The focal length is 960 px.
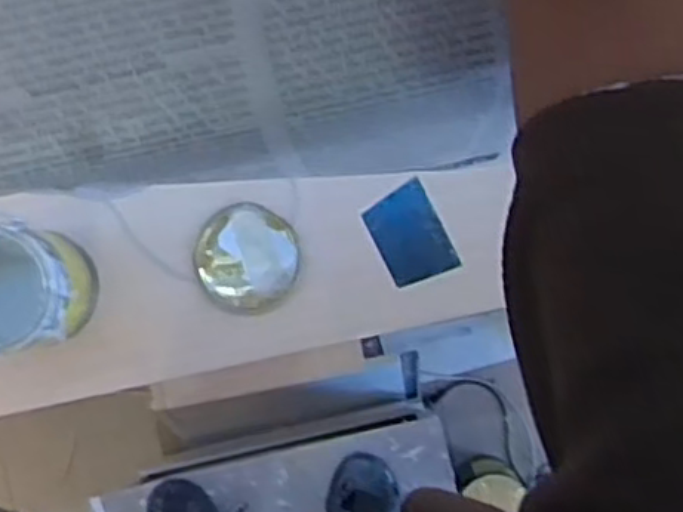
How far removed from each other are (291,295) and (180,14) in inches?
41.62

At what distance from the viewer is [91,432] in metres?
2.074

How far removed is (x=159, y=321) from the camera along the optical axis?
137.2 cm

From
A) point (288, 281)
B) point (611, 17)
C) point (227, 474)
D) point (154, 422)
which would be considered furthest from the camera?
point (154, 422)

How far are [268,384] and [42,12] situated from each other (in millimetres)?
1340

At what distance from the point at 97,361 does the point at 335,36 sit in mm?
1200

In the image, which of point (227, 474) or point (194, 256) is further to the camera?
point (227, 474)

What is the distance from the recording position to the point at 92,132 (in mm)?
282

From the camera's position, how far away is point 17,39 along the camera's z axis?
280mm

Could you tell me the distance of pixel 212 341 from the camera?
136.3cm

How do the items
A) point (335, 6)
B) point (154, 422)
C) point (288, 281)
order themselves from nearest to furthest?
point (335, 6) < point (288, 281) < point (154, 422)

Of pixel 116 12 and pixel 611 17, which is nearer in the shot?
pixel 611 17

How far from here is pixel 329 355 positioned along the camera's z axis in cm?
150.5

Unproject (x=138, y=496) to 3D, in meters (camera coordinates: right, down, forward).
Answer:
(-0.327, 0.388, 1.553)

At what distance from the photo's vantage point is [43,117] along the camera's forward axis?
0.281 m

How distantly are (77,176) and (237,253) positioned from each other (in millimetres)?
1036

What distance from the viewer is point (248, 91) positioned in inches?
11.02

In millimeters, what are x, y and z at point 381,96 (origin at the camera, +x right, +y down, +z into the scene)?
(12, -48, 286)

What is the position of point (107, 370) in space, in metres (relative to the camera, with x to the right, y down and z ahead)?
(-0.341, 0.168, 1.406)

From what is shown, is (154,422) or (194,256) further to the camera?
(154,422)

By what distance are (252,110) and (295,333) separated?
3.499 ft

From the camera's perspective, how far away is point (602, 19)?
20.8cm

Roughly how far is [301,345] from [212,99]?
107.8cm
